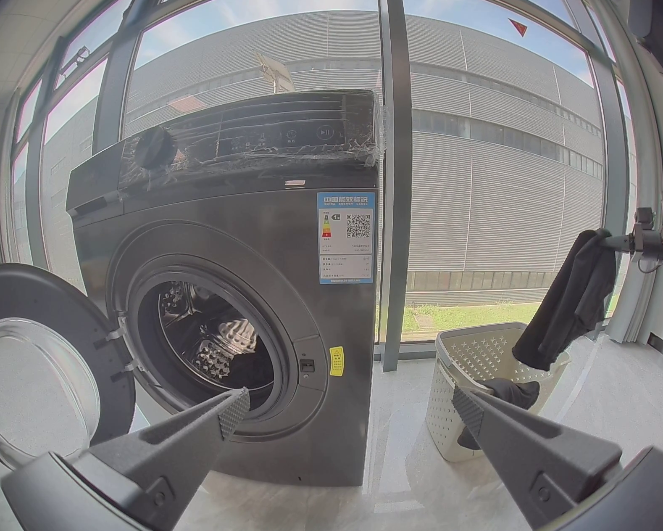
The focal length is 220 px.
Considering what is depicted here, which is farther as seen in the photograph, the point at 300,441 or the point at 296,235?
the point at 300,441

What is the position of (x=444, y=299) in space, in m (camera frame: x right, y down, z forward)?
(0.542, 0.159, 0.961)

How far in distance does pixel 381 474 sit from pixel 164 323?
2.313 feet

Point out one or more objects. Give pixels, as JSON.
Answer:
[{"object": "open drum", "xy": [212, 344]}]

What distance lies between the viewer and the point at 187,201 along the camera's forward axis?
0.26m

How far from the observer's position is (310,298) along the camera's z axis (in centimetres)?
28.0

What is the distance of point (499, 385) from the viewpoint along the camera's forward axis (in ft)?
1.11

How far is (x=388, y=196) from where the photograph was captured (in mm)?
771

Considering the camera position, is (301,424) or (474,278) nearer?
(301,424)

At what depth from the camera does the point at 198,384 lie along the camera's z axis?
1.374 ft

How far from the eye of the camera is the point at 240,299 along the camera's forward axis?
0.29m

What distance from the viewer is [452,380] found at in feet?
1.48

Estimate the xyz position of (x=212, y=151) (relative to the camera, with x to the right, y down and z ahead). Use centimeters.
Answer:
(-14.6, -14.1, 23.4)

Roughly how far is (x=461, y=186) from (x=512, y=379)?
0.80 m

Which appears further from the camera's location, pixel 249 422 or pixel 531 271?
pixel 531 271

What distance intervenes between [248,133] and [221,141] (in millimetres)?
36

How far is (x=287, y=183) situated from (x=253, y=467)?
25.57 inches

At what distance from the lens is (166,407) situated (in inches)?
14.81
